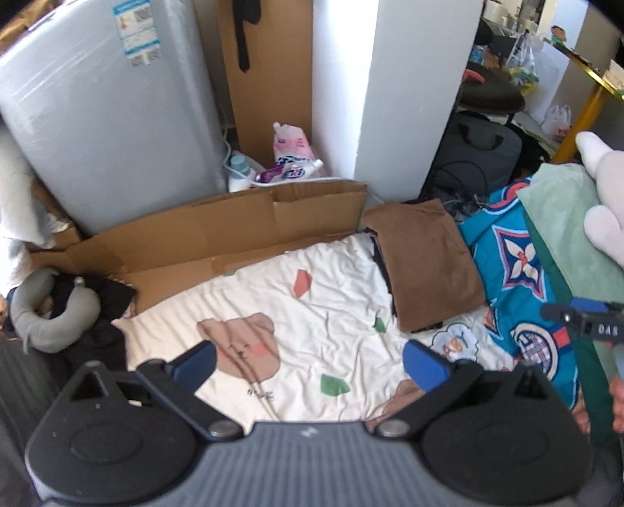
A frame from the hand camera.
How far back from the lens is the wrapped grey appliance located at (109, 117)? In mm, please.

Approx. 411 millimeters.

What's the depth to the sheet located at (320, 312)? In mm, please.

Approx. 738 millimeters.

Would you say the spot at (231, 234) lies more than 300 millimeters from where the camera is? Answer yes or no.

Yes.

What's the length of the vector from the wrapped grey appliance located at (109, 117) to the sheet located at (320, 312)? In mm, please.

Approx. 684 millimeters.

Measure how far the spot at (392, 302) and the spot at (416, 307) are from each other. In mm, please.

Approx. 79 millimeters.

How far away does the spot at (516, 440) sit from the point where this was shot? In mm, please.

Approx. 45 millimeters.

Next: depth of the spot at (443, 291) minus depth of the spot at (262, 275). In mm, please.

Approx. -107 millimeters.

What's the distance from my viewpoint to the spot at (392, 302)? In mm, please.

Approx. 742 millimeters.

